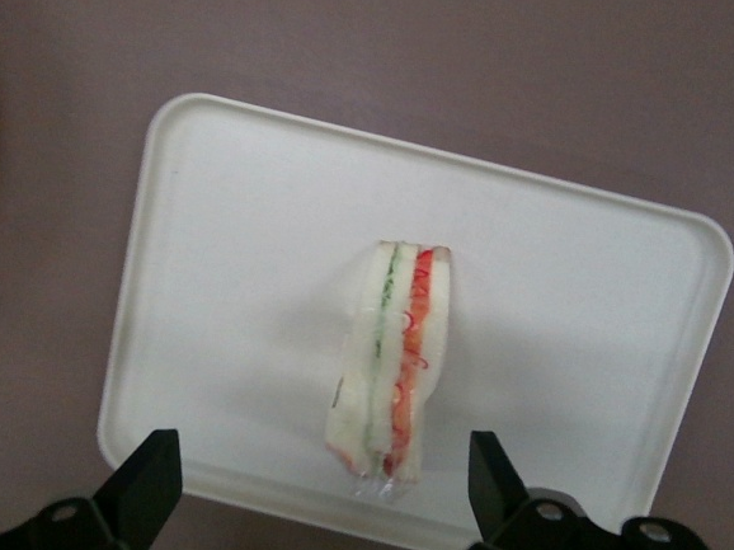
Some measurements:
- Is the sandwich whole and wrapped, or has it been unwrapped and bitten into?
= Whole and wrapped
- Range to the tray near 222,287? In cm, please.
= 32.8
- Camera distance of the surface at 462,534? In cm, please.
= 34.4
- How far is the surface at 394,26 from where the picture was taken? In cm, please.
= 30.5
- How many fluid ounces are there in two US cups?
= There are 16 US fluid ounces in two US cups.
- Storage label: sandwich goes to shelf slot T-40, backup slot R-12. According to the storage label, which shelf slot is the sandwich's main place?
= T-40
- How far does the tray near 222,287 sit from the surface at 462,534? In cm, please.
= 24.0
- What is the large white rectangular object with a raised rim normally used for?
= It is normally used for holding or carrying food and other items.
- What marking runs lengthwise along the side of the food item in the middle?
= Green and red stripes
